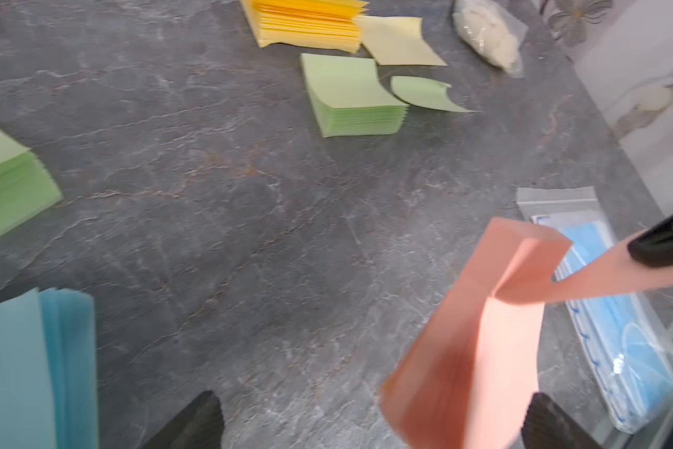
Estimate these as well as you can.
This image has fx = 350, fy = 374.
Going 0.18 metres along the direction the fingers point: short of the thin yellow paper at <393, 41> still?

Yes

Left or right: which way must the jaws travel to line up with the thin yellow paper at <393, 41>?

Right

